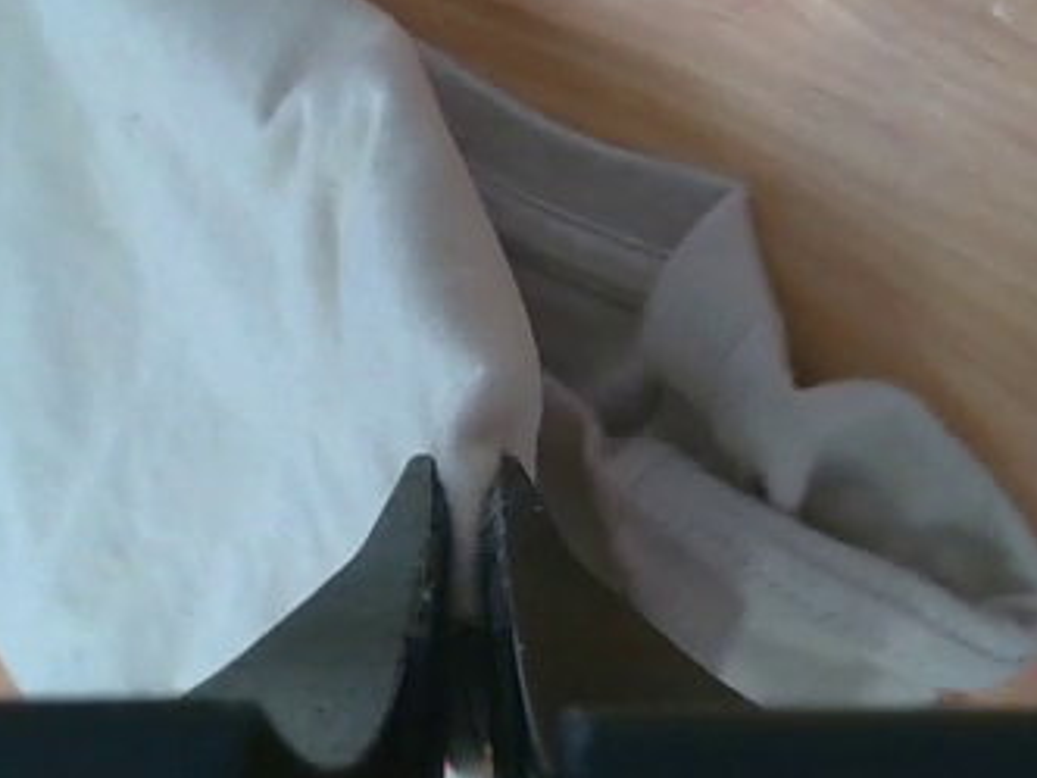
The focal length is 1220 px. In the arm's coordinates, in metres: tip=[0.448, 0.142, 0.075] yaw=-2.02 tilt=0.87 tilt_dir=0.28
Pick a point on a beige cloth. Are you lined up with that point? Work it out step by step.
Beige cloth: pixel (192, 273)
Going straight down, the gripper lands at: (676, 398)
Gap right in the picture ≈ -0.096 m
Gap up in the picture ≈ 0.009 m
Picture right, in the arm's axes = (cos(yaw), sin(yaw)) = (cos(-2.02), sin(-2.02)) = (-0.434, -0.901)
Picture up, in the arm's axes = (-sin(yaw), cos(yaw)) = (0.901, -0.434)
Move = gap right · picture right + gap up · picture up = -0.096 · (-0.434, -0.901) + 0.009 · (0.901, -0.434) = (0.050, 0.083) m
Target = tip + move = (0.448, 0.142) + (0.050, 0.083) = (0.498, 0.225) m
Distance to move = √(0.050² + 0.083²) = 0.097 m
Lined up (within 0.02 m)? 0.097 ≥ 0.02, so no
